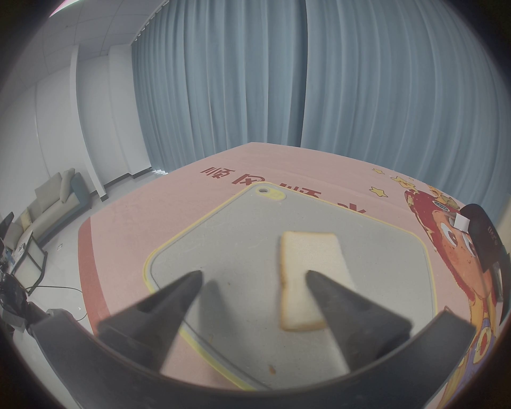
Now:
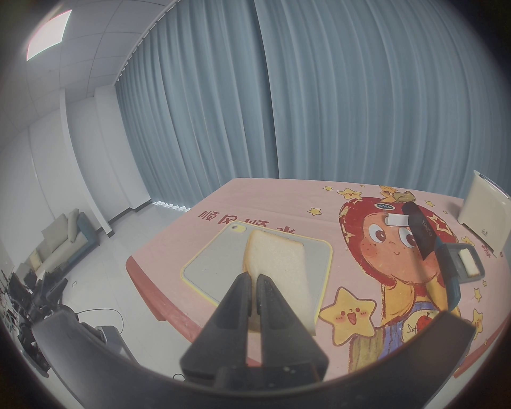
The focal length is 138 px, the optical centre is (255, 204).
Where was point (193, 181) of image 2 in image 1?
[198, 151]
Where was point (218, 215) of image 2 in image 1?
[233, 174]
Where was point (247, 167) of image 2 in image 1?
[263, 139]
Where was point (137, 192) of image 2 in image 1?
[138, 158]
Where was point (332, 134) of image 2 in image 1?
[368, 122]
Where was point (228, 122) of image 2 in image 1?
[250, 88]
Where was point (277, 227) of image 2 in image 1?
[338, 202]
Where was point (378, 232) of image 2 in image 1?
[449, 233]
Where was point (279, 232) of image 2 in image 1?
[345, 209]
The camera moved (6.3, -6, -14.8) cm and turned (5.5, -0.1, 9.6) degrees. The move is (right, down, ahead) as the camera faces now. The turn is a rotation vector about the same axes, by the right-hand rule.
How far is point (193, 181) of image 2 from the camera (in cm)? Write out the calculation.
Match in image 1: (198, 151)
Lens distortion: too large to triangulate
Estimated depth ~ 169.5 cm
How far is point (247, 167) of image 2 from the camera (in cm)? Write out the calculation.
Match in image 1: (263, 139)
Lens distortion: small
With the camera's turn undone = (263, 139) rotated by (-5.5, 0.1, -9.6) degrees = (253, 154)
Disparity in y = 154 - 167 = -13 px
Pixels from centre = 154 - 204 = -50 px
Depth = (focal length * move down - pixels from centre * move ahead) / disparity = (138 * (-6) - (-50) * (-14.8)) / (-13) = (-828 - 740) / (-13) = -1568 / (-13) = 120.6 cm
